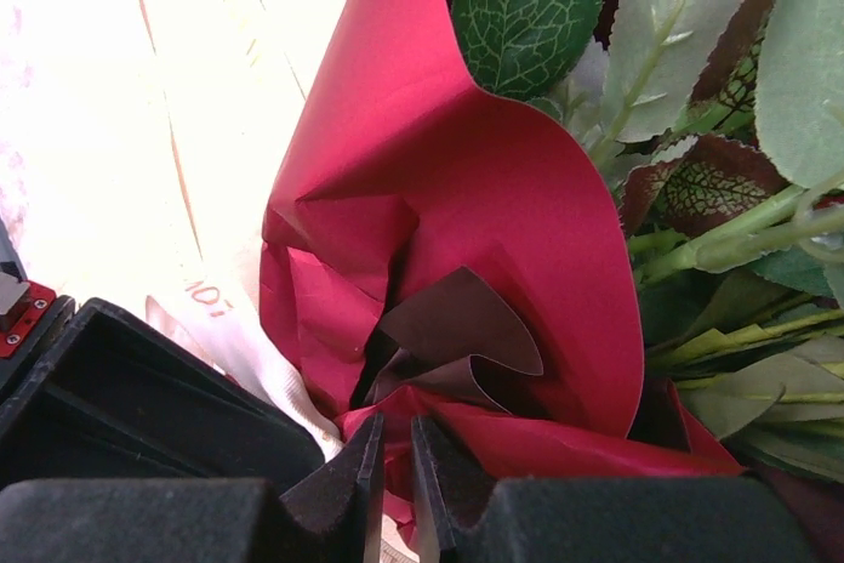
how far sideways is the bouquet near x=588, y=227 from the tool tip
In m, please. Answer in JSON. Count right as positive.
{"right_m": 0.031}
